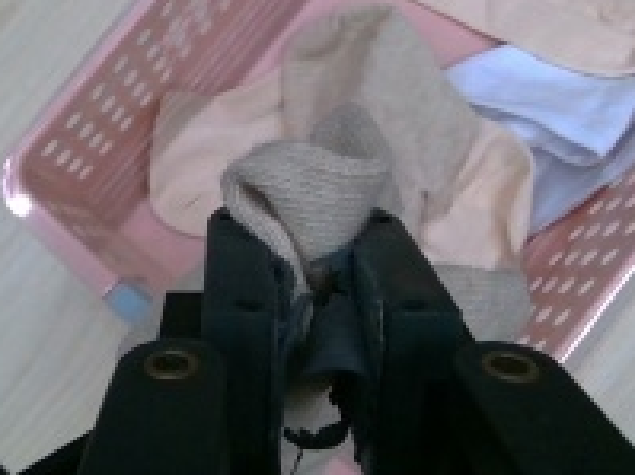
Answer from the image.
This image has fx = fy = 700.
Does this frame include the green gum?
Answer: no
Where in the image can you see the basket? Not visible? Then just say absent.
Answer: x=71, y=141
